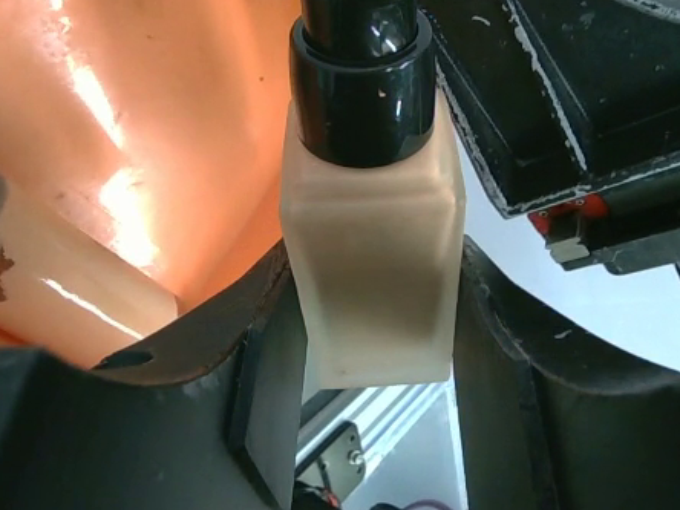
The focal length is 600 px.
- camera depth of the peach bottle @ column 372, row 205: 100 millimeters
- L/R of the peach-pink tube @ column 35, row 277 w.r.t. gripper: Left
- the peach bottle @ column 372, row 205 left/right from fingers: 1 millimeter left
